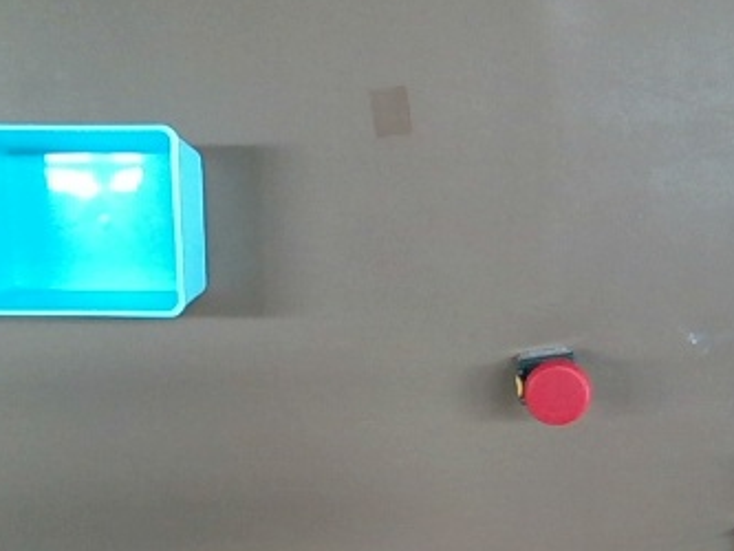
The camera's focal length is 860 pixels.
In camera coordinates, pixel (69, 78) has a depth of 576 mm.
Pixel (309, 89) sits 562 mm from the camera.
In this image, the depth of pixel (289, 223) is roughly 568 mm.
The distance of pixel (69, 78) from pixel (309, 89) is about 153 mm.
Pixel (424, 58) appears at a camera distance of 553 mm.
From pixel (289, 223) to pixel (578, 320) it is 198 mm.
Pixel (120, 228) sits 577 mm from the camera.
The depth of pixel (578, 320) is 554 mm.
